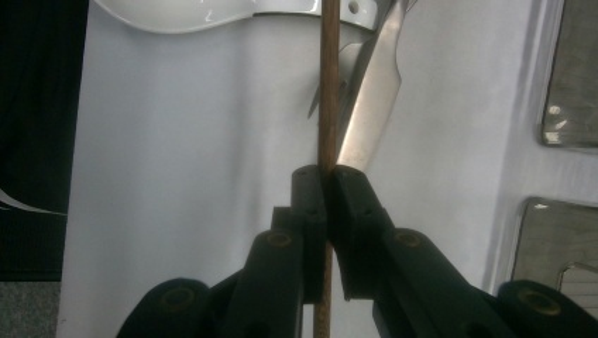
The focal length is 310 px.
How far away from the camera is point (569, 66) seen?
190 millimetres

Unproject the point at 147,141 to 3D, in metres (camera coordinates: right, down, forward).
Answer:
(-0.071, -0.013, 0.143)

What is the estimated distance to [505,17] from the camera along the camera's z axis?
189 mm

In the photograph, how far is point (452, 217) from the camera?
0.20 meters

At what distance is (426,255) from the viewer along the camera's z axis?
0.06m

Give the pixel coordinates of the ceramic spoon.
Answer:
(205,14)

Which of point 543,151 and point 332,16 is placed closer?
point 332,16

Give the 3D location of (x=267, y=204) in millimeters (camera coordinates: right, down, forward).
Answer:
(-16, 19, 161)

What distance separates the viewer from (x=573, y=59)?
188 mm

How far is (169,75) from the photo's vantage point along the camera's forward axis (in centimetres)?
14.2

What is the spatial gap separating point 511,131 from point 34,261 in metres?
0.37

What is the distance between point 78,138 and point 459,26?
21.1 cm

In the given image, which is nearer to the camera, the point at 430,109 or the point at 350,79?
the point at 350,79

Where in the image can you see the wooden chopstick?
[327,85]

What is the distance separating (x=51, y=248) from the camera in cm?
25.0

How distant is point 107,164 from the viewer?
0.457ft

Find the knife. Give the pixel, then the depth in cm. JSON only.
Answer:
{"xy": [374, 99], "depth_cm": 15.5}

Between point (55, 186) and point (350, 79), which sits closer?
point (350, 79)

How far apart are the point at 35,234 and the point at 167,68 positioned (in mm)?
208

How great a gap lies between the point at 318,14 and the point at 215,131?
7.5 cm
